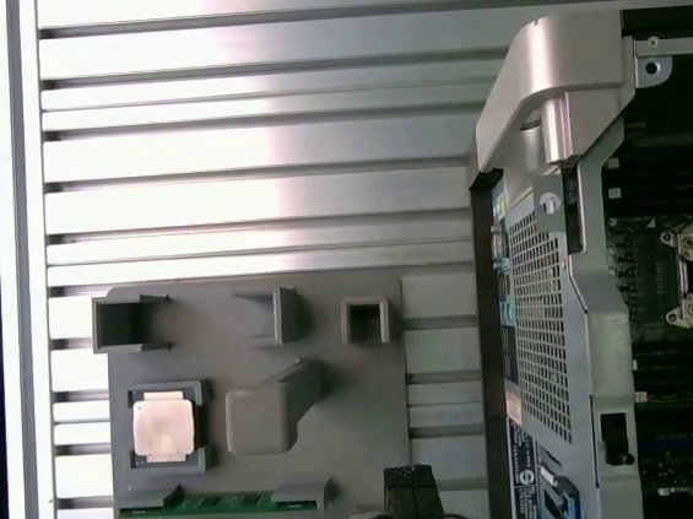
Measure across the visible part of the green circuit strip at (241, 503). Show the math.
Physical size ~ 12.3 cm
Edges: (134, 508), (313, 501)
Size in pixels = sqrt((313 - 134)**2 + (508 - 501)**2) = 179 px
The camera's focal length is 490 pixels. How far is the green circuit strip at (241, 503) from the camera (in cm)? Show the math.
Depth = focal length * physical size / size in pixels = 490 * 12.3 / 179 = 33.7 cm
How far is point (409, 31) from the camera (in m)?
0.365
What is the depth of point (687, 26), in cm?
18.9
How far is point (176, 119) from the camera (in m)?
0.368
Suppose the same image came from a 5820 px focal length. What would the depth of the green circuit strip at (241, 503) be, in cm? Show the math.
Depth = focal length * physical size / size in pixels = 5820 * 12.3 / 179 = 399.9 cm
